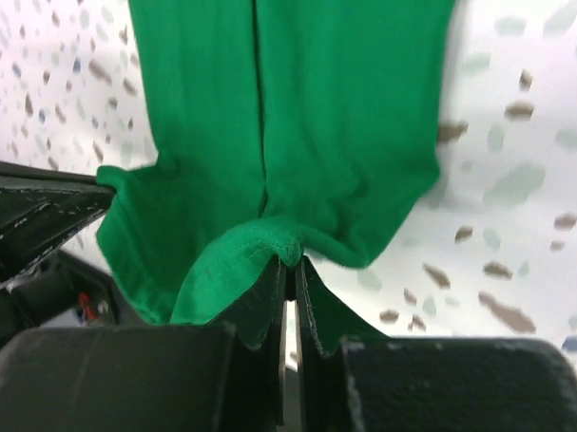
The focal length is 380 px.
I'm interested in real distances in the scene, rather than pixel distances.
Measure the spot at <28, 80> to the spot at <75, 119>, straight line. Roughly is fine. Answer in a sentence. The spot at <28, 80> and the spot at <75, 119> sit about 8 centimeters from each other.
From where this photo was taken, how far away is the spot at <27, 46>? Roughly is fine. Answer in a sentence. The estimated depth of the spot at <27, 46> from the camera is 36 centimeters.
Estimate the distance from the camera to the spot at <145, 44>. Roughly is fine. Answer in a sentence. The depth at the spot at <145, 44> is 26 centimeters.
how far away is the spot at <28, 80> from the camera in this shot
Roughly is fine. Answer in a sentence. The depth at the spot at <28, 80> is 39 centimeters.
What's the depth to the spot at <345, 189>? Roughly is fine. Answer in a sentence. The spot at <345, 189> appears at a camera distance of 21 centimeters.
